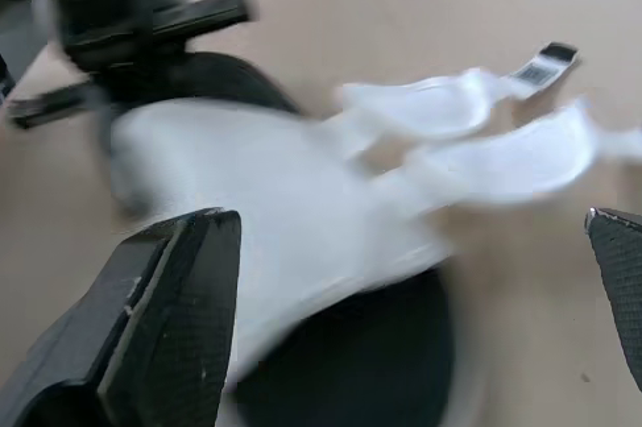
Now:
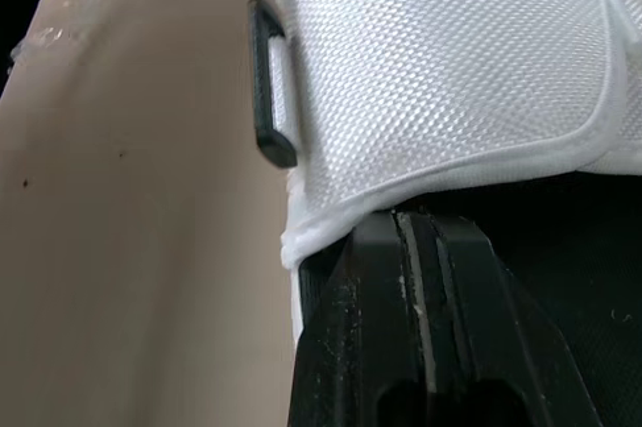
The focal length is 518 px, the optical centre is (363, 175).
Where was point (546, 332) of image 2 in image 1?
on the gripper
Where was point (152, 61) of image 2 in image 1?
[1, 266]
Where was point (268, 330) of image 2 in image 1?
out of view
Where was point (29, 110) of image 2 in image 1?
out of view
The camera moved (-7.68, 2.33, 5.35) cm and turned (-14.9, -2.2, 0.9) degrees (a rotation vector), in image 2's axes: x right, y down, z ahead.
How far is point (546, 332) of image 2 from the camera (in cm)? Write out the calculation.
Match in image 1: it moves with the camera, so can't triangulate
Estimated depth ≈ 6.2 cm
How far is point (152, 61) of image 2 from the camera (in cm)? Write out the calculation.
Match in image 1: (1, 266)
Lens distortion: small
With the camera's turn undone = (1, 266) rotated by (14.9, 2.2, -0.9) degrees = (34, 135)
Disparity in x = 34 − 152 = -118 px
Pixels from centre = 34 − 363 = -329 px
Depth = (focal length × move right − pixels from centre × move ahead) / disparity = (518 × (-7.68) − (-329) × 5.35) / (-118) = (-3978.24 − (-1760.15)) / (-118) = -2218.09 / (-118) = 18.8 cm
